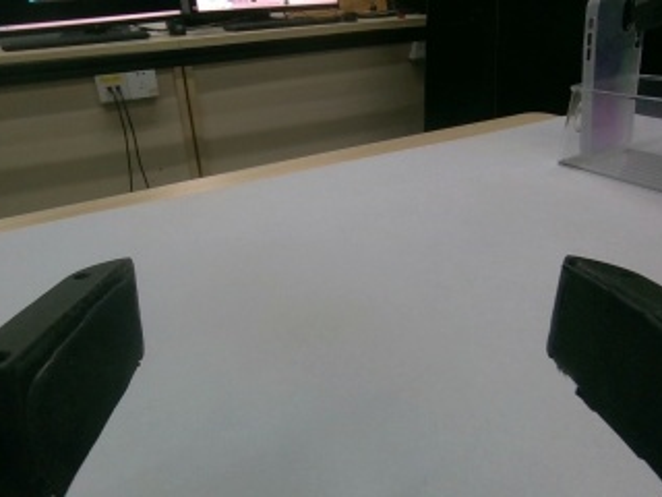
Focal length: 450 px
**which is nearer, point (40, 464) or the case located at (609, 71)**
Point (40, 464).

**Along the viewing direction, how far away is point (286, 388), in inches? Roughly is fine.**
Roughly 8 in.

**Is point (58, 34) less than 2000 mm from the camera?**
Yes.

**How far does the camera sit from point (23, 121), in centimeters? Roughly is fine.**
Roughly 117 cm.

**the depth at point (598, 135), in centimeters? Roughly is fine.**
Roughly 42 cm.

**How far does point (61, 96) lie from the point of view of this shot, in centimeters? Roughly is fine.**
Roughly 119 cm.

